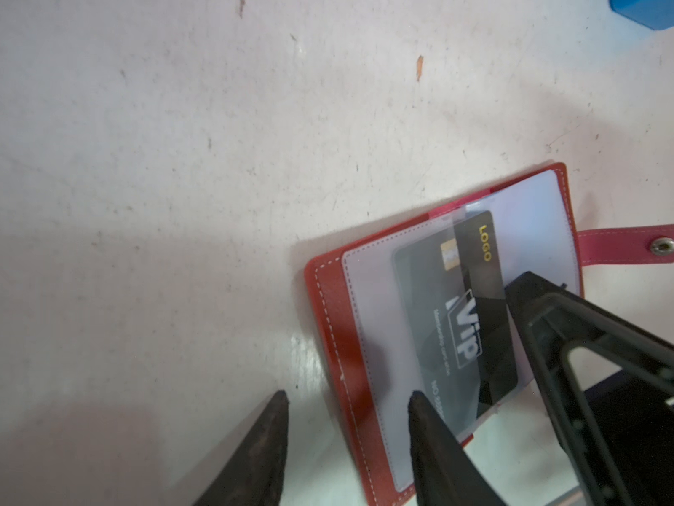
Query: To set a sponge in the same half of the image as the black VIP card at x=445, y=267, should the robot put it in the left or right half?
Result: right
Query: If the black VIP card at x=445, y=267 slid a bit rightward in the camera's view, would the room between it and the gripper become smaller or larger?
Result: larger
